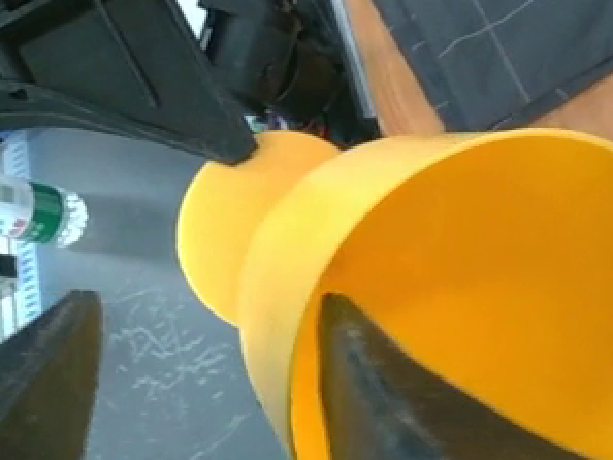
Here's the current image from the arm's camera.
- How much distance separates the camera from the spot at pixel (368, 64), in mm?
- Somewhere near 668 mm.
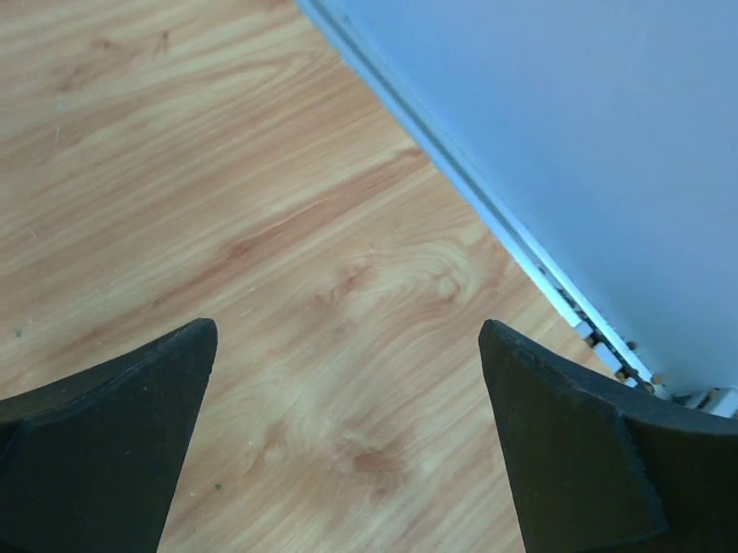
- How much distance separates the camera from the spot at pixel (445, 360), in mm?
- Somewhere near 272 mm.
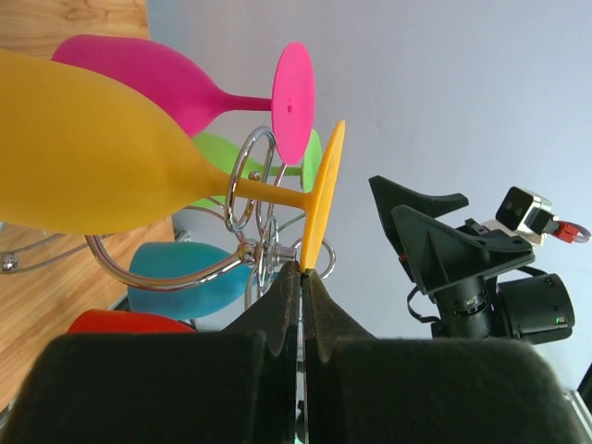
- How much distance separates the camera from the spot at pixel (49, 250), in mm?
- Somewhere near 458 mm.
